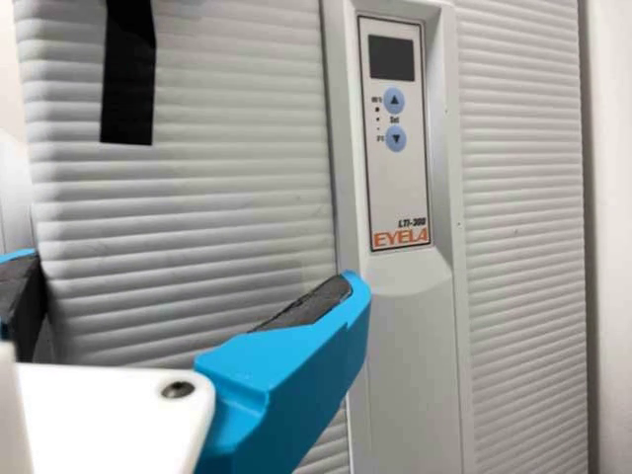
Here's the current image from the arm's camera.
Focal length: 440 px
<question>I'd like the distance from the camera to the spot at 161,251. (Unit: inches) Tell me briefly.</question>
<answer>Seen from the camera, the spot at 161,251 lies at a depth of 5.9 in.</answer>
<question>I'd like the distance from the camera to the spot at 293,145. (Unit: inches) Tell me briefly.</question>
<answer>Seen from the camera, the spot at 293,145 lies at a depth of 6.7 in.</answer>
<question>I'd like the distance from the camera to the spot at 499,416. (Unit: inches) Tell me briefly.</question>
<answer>Seen from the camera, the spot at 499,416 lies at a depth of 8.6 in.</answer>
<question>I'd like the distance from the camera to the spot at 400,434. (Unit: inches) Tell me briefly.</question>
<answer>Seen from the camera, the spot at 400,434 lies at a depth of 7.7 in.</answer>
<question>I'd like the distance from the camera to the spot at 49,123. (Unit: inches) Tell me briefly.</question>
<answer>Seen from the camera, the spot at 49,123 lies at a depth of 5.3 in.</answer>
